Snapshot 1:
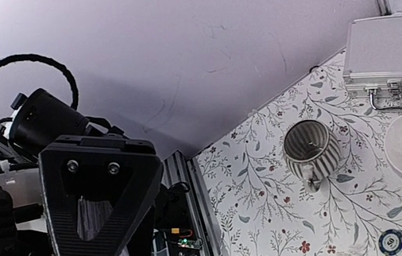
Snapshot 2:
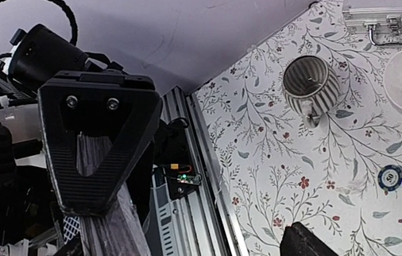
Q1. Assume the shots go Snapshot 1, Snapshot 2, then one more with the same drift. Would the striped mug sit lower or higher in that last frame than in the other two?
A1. higher

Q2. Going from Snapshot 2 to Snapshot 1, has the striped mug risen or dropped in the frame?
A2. dropped

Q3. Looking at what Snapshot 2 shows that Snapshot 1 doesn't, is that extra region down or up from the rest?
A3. down

